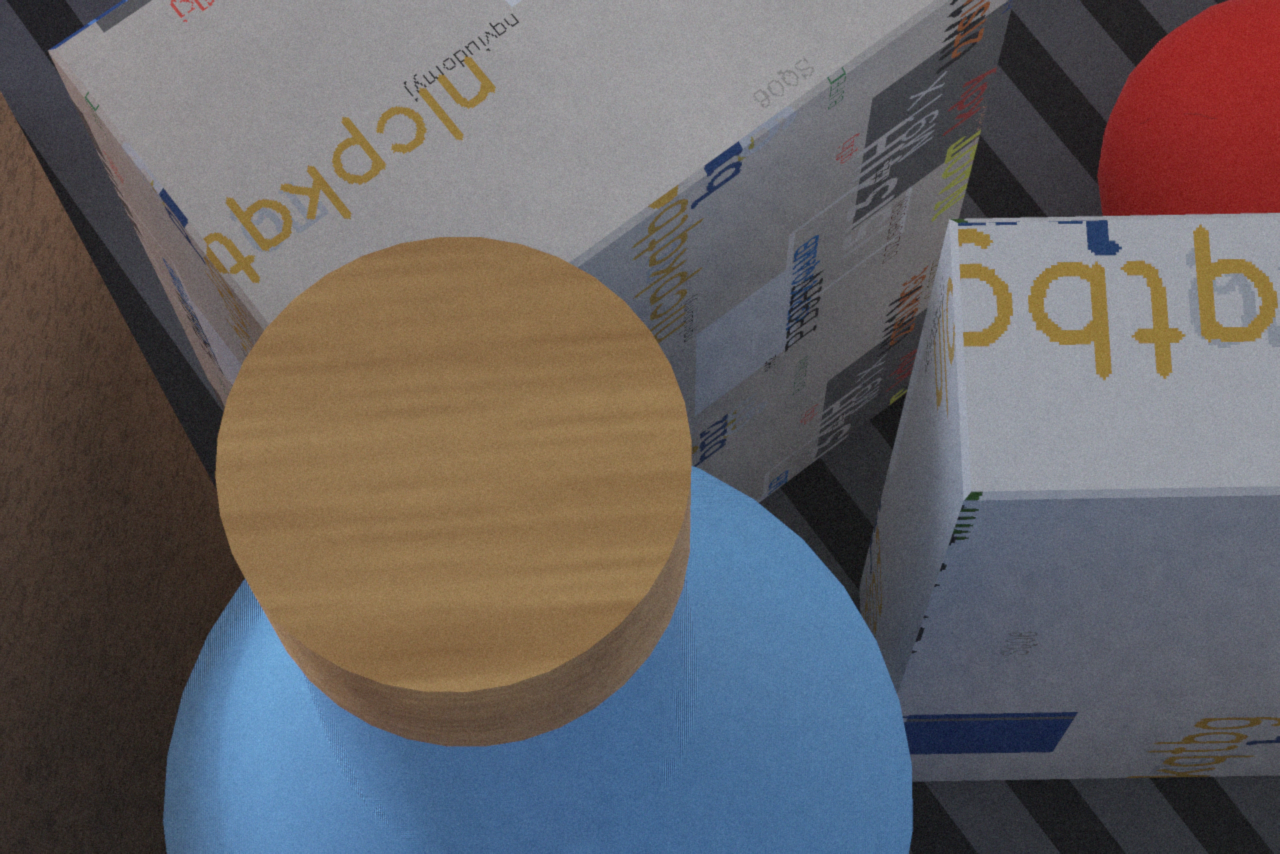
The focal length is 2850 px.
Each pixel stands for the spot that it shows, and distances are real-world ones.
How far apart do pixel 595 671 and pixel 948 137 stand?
21.4 centimetres

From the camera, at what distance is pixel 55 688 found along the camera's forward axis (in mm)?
372

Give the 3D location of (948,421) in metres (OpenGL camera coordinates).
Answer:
(0.036, 0.001, -0.331)

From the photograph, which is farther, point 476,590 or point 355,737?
point 355,737

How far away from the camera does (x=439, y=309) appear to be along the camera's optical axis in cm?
18.2

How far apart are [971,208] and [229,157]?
0.206m

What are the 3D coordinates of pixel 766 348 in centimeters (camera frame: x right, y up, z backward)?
(1.8, 1.1, -41.1)

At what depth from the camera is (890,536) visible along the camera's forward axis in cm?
41.8

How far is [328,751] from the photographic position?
9.43 inches

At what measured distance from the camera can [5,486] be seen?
1.082 feet

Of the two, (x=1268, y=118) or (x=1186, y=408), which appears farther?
(x=1268, y=118)

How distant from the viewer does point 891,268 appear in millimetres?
421

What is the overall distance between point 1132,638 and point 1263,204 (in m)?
0.101

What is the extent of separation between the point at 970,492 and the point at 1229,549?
40 millimetres

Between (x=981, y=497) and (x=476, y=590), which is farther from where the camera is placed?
(x=981, y=497)

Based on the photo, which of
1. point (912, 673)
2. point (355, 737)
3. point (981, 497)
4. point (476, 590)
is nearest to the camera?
point (476, 590)

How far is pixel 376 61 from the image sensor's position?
335 mm

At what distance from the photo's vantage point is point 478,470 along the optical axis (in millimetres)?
179

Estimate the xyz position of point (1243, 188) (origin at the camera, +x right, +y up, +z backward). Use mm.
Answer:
(96, 38, -451)

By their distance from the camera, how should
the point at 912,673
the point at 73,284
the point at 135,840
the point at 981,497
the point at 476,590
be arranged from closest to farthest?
1. the point at 476,590
2. the point at 981,497
3. the point at 73,284
4. the point at 912,673
5. the point at 135,840

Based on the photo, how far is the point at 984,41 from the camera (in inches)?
14.17

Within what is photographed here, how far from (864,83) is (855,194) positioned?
37 millimetres
